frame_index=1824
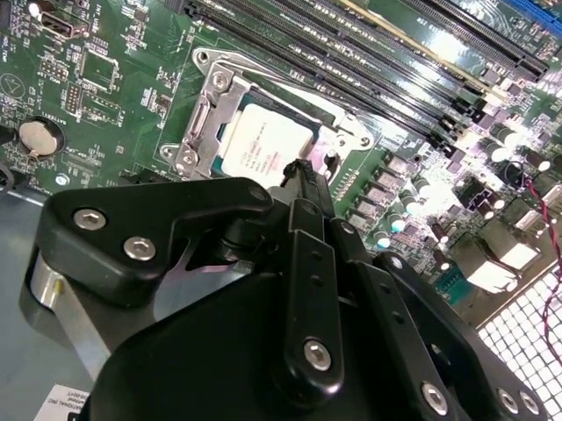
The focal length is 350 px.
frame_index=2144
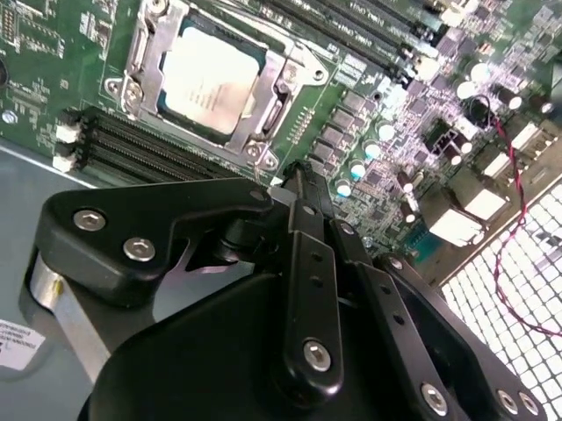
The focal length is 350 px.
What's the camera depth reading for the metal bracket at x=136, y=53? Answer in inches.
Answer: Approx. 6.7 in
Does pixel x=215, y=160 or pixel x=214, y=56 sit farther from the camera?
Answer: Pixel x=215, y=160
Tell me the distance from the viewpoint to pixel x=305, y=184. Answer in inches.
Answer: Approx. 5.8 in
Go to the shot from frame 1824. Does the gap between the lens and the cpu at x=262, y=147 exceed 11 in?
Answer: Nope
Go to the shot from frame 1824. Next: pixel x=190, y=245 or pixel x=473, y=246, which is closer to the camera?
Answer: Pixel x=190, y=245
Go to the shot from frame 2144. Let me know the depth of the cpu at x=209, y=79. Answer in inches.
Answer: Approx. 6.8 in
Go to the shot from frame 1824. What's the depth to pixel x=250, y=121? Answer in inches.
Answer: Approx. 7.0 in
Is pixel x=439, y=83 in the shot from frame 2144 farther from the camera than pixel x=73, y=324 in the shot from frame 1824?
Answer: Yep
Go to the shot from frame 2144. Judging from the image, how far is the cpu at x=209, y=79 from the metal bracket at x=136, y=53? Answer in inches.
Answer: Approx. 1.5 in
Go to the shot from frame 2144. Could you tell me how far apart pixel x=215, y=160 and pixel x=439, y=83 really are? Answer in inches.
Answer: Approx. 5.0 in
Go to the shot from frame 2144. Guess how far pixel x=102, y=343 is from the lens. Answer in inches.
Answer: Approx. 2.5 in
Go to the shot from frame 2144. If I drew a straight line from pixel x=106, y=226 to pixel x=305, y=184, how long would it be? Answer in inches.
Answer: Approx. 3.5 in
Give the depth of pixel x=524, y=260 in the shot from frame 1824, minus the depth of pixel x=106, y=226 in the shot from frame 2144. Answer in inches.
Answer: 4.7 in
